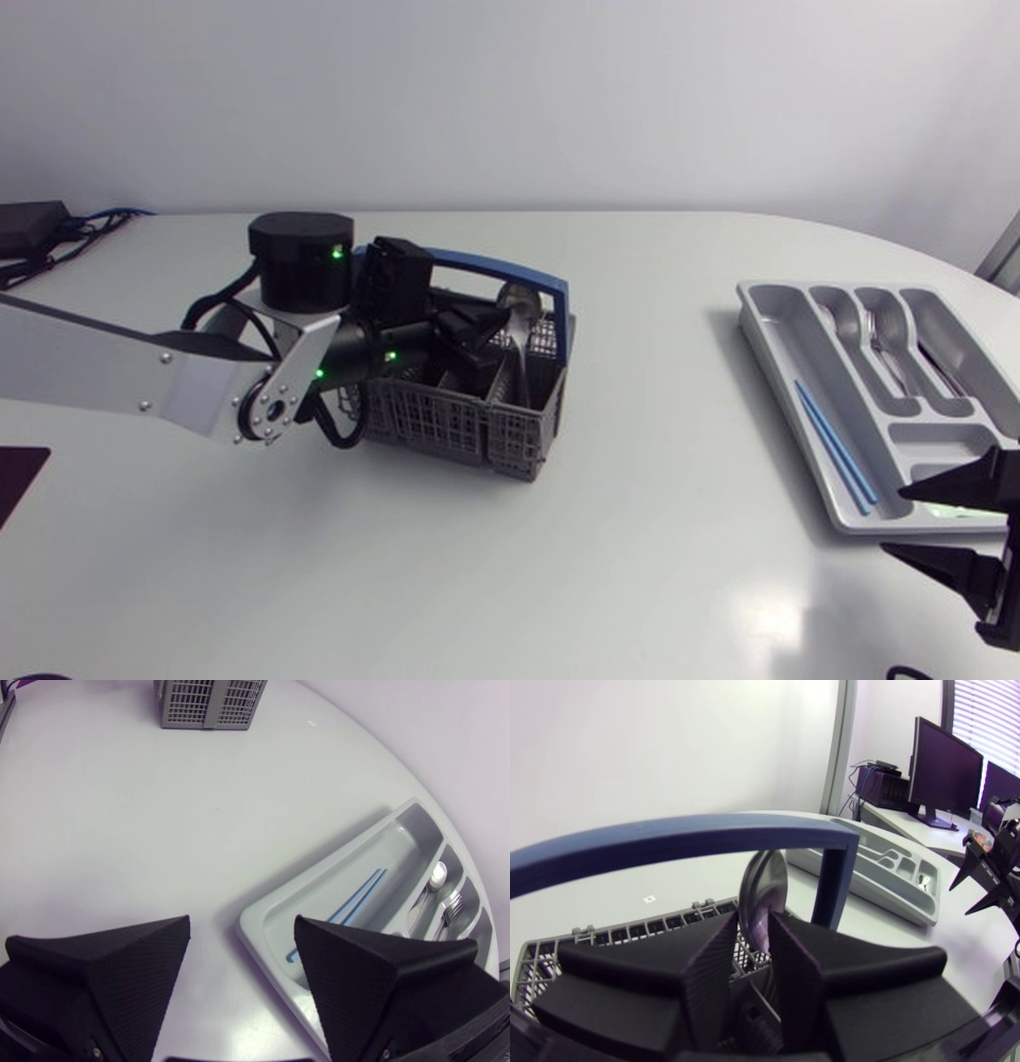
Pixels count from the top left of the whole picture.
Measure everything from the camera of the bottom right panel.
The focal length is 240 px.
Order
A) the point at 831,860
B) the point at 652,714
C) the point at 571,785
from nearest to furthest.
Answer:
1. the point at 831,860
2. the point at 571,785
3. the point at 652,714

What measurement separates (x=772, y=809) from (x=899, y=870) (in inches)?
24.78

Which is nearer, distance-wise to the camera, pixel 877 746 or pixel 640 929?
pixel 640 929

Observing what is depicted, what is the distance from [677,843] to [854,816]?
1498mm

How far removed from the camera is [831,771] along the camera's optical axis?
2.805 ft

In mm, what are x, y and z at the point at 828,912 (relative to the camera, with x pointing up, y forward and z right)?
(-26, 145, 39)

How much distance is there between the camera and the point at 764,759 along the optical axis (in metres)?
0.851

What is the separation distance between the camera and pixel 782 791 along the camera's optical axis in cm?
101.6

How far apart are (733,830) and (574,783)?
1.796 ft

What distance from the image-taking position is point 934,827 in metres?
1.069

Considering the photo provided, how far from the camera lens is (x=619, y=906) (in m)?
0.331

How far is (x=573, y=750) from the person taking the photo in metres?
0.348

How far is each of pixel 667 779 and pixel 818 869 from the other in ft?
1.521

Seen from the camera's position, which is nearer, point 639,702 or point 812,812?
point 639,702

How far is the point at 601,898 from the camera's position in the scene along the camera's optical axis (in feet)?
1.106

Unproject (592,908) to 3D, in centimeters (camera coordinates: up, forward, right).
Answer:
(-6.6, 31.0, -27.3)

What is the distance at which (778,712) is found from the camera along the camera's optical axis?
2.605 ft

